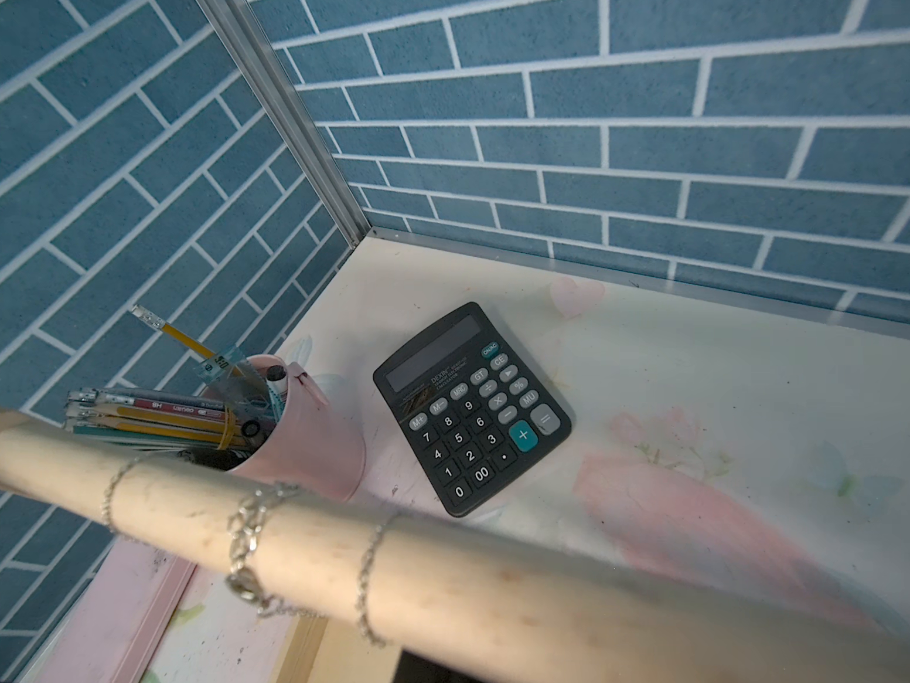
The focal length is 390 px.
What gripper opening do I need for the calculator? (Unit: millimeters) Just the number.
119
How far is the calculator from me, looking through this camera? (Unit: millimeters) Just the number.
329
Depth to the pencil cup, please. (Unit: millimeters) Just the number.
299
